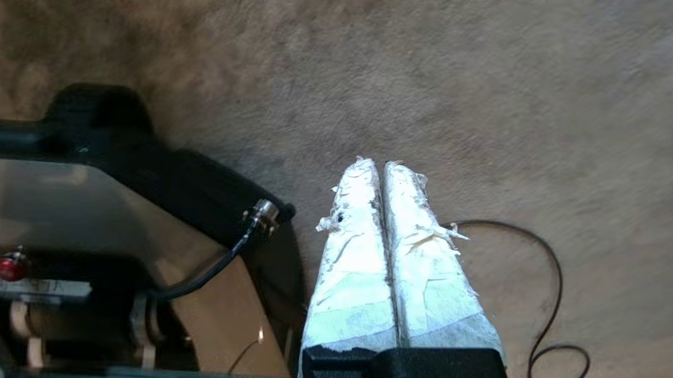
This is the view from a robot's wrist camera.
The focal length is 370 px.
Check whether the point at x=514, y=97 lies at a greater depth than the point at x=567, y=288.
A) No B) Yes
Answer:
A)
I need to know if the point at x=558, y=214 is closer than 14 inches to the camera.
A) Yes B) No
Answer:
B)
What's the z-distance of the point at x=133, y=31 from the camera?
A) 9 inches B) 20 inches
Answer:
B)
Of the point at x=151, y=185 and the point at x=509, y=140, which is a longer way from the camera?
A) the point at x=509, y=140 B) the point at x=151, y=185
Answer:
A)
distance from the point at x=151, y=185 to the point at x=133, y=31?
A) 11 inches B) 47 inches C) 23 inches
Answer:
A)
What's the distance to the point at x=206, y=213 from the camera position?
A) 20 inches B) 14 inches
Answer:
B)
